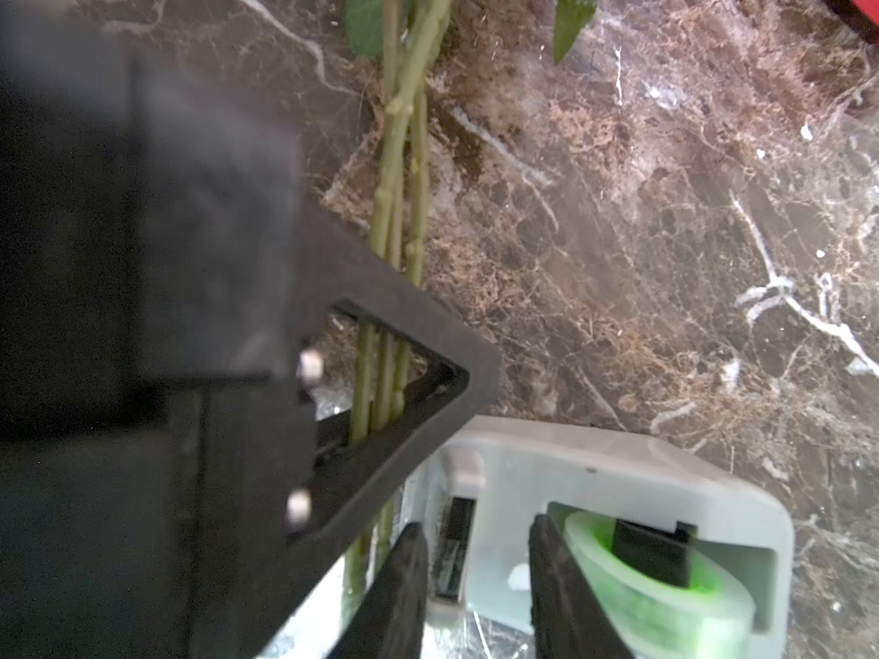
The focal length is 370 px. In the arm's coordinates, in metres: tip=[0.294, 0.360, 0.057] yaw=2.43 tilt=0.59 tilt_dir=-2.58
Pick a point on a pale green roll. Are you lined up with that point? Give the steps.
Pale green roll: pixel (672, 623)
Spot straight below the gripper: (476, 529)
Gap right in the image ≈ 0.048 m
Gap up in the image ≈ -0.018 m
Image right, in the arm's axes = (cos(yaw), sin(yaw)) = (cos(2.43), sin(2.43)) = (-0.757, 0.653)
Image up, in the arm's axes = (-sin(yaw), cos(yaw)) = (-0.653, -0.757)
Move = gap right × image right + gap up × image up = 0.048 × (-0.757, 0.653) + (-0.018) × (-0.653, -0.757) = (-0.025, 0.045) m
Goal = tip + move = (0.294, 0.360) + (-0.025, 0.045) = (0.269, 0.405) m
Distance to move = √((-0.025)² + 0.045²) = 0.051 m
Lined up (within 0.02 m)? 0.051 ≥ 0.02, so no
